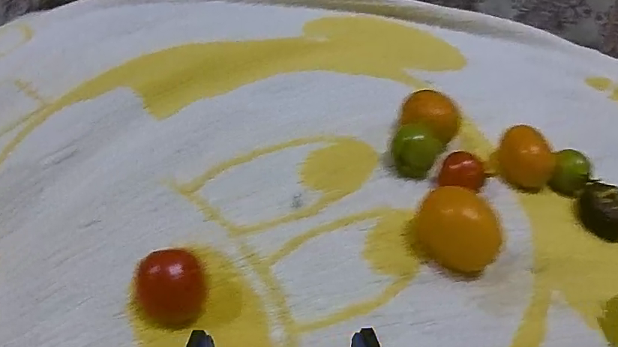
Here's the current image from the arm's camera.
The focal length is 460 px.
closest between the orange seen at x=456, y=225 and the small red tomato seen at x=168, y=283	the small red tomato
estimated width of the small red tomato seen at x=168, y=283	0.03 metres
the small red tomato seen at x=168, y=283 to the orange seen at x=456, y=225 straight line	0.12 metres
